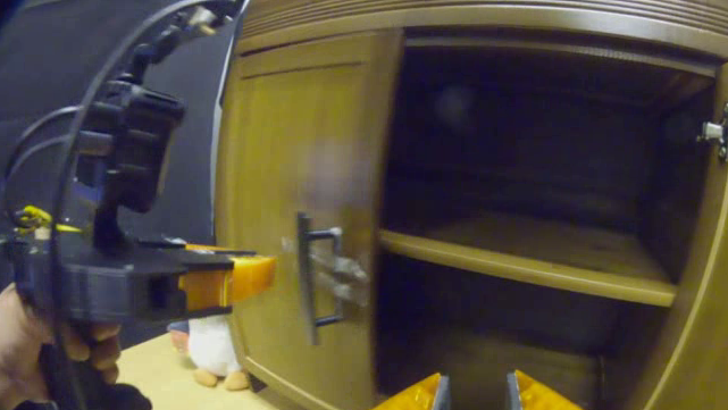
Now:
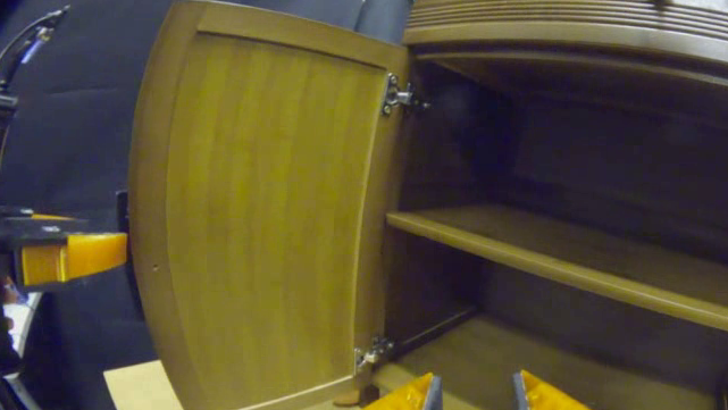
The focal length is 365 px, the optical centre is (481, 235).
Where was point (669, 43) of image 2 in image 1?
[427, 18]
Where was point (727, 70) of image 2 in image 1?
[487, 32]
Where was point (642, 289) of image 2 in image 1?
[428, 245]
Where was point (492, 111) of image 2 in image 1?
hidden
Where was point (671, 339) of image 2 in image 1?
[535, 304]
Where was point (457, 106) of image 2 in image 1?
hidden
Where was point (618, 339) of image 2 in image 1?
[483, 308]
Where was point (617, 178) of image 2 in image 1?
[454, 154]
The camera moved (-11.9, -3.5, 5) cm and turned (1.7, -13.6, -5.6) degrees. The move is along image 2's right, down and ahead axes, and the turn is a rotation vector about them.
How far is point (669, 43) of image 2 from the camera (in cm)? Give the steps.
In image 1: (427, 18)
Lens distortion: too large to triangulate
Estimated depth ≈ 24.5 cm
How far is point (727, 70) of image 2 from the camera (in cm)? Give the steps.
In image 1: (487, 32)
Lens distortion: too large to triangulate
Estimated depth ≈ 23.0 cm
